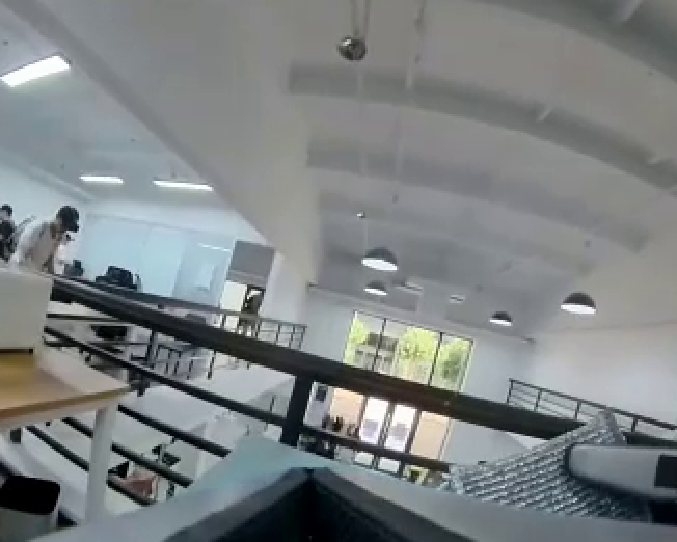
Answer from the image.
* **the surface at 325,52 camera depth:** 3.16 m
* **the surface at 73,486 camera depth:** 0.96 m
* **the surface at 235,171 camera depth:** 3.13 m
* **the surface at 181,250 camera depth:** 5.54 m
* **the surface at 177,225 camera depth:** 5.68 m
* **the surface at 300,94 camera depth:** 3.61 m
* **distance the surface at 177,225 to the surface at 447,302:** 6.11 m
